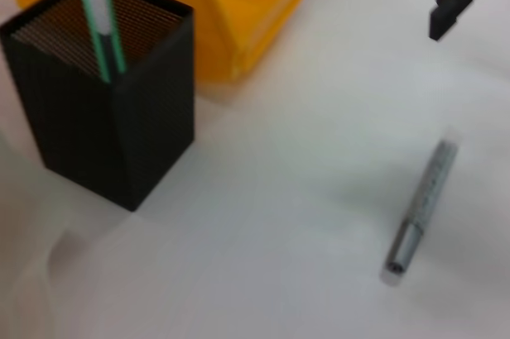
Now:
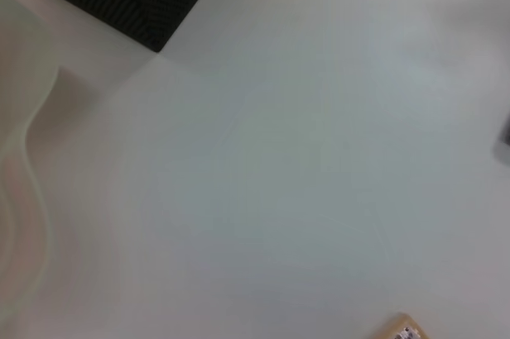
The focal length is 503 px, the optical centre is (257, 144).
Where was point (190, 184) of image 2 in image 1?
[155, 309]
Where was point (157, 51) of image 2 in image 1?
[132, 211]
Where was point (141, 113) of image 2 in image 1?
[118, 257]
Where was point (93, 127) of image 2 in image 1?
[80, 269]
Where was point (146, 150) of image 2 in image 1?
[121, 285]
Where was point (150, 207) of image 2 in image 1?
[122, 329]
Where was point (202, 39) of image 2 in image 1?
[166, 202]
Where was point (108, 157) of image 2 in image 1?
[91, 291]
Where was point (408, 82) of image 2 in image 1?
[316, 228]
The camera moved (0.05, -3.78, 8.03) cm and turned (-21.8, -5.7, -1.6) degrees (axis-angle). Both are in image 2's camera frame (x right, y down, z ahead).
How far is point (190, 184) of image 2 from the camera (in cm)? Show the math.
Same point in image 1: (155, 309)
Lens distortion: small
Corrected for the turn = (155, 309) rotated by (21.8, 5.7, 1.6) degrees = (209, 109)
Disparity in y = 109 − 184 = -75 px
Pixels from centre = 109 − 144 = -35 px
Depth = (focal length × move down − pixels from centre × move ahead) ÷ disparity = (503 × (-3.78) − (-35) × 8.03) ÷ (-75) = (-1901.34 − (-281.05)) ÷ (-75) = -1620.29 ÷ (-75) = 21.6 cm
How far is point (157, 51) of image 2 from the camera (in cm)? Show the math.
Same point in image 1: (132, 211)
Lens distortion: small
Corrected for the turn = (132, 211) rotated by (21.8, 5.7, 1.6) degrees = (183, 14)
Disparity in y = 14 − 51 = -37 px
Pixels from centre = 14 − 144 = -130 px
Depth = (focal length × move down − pixels from centre × move ahead) ÷ disparity = (503 × (-3.78) − (-130) × 8.03) ÷ (-37) = (-1901.34 − (-1043.9)) ÷ (-37) = -857.44 ÷ (-37) = 23.2 cm
